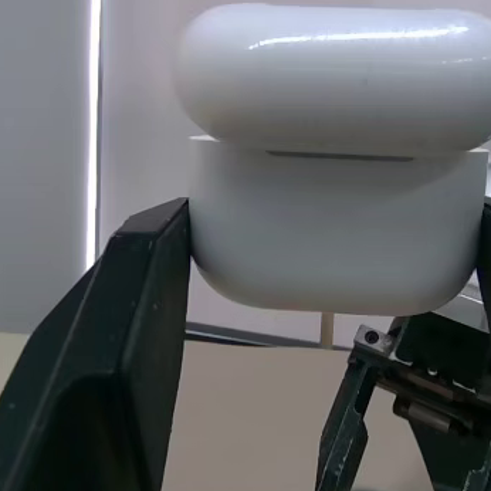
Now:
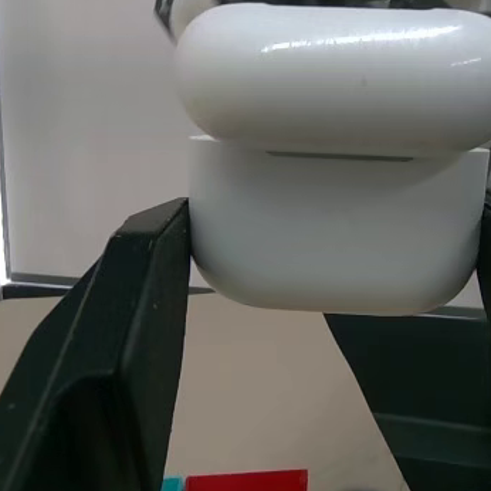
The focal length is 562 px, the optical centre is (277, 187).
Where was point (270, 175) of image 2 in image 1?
moved
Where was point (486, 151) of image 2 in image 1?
on the gripper
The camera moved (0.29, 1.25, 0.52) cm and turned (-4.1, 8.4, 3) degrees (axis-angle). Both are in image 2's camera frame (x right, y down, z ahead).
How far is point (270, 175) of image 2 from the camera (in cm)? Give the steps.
Same point in image 1: it moved, so can't triangulate
Depth by eye ≈ 9.2 cm
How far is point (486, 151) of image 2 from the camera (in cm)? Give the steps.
Same point in image 1: it moves with the camera, so can't triangulate
Depth by eye ≈ 8.8 cm
